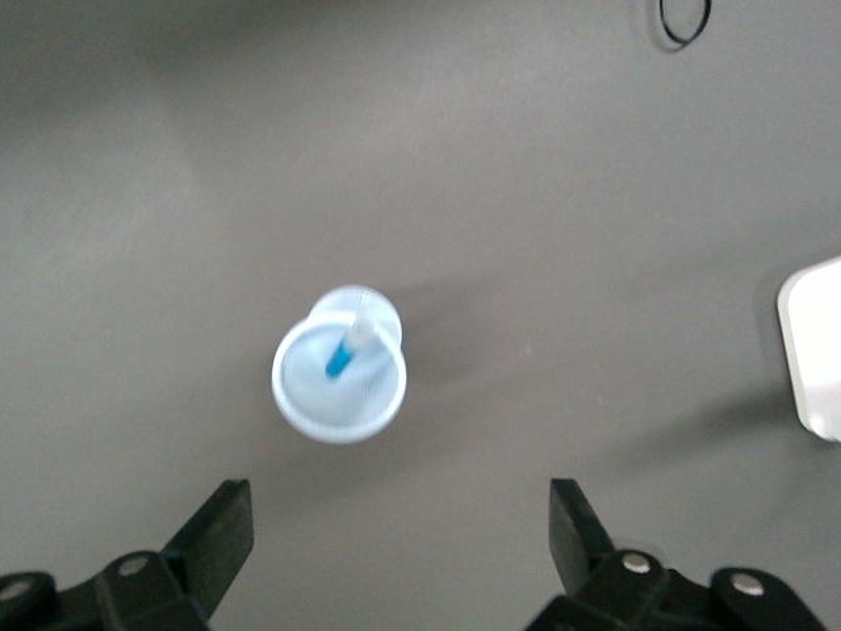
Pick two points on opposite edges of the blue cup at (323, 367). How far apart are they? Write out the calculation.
True size ≈ 9.0 cm
Endpoints: (272, 373), (403, 358)
Size in pixels = √((403 − 272)² + (373 − 358)²) = 132 px
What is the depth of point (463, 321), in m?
0.443
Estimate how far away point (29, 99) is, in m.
0.380
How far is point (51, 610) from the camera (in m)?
0.097
